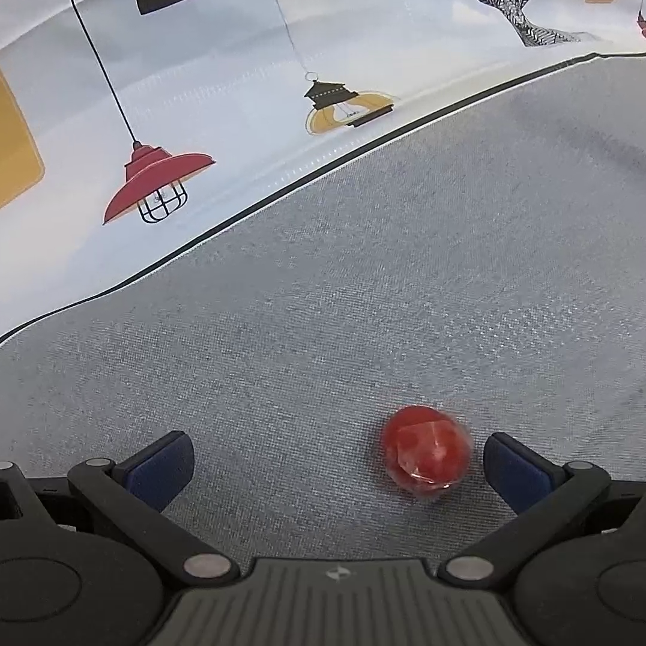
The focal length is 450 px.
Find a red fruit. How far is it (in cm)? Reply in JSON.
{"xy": [426, 448], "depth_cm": 14.0}
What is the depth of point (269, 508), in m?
0.151
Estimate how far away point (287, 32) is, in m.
0.278
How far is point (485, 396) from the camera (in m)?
0.165
